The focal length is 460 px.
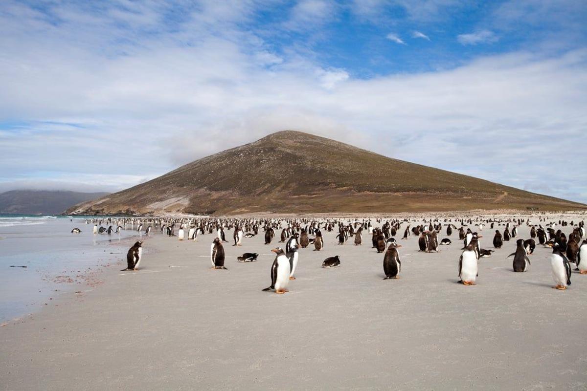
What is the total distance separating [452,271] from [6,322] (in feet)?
34.5

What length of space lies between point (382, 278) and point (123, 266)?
9.00 metres

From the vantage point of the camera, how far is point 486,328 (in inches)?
256

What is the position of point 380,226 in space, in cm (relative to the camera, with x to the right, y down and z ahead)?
(847, 296, 4497)

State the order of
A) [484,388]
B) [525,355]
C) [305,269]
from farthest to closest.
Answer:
[305,269]
[525,355]
[484,388]

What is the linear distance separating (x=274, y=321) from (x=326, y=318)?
0.82m

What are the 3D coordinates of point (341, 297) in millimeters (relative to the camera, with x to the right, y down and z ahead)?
(951, 2023, 9156)

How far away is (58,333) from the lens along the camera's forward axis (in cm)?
687

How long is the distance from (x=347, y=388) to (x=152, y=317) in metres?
4.25

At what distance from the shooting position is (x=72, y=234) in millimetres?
37688

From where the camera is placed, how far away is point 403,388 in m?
4.56

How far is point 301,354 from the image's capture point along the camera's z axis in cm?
562

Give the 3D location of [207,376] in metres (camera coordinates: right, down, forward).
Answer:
(-0.93, 1.95, 4.98)

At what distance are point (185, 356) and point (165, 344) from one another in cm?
64

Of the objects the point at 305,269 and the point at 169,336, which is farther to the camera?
the point at 305,269

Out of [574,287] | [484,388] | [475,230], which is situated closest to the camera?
[484,388]

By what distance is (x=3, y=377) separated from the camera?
5086 millimetres

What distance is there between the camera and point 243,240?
28.7 m

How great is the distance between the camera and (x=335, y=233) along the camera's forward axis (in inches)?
1359

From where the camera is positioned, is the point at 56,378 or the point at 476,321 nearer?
the point at 56,378

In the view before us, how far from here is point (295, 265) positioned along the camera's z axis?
40.8ft

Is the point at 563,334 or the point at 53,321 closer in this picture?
the point at 563,334

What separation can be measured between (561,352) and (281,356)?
10.7 ft
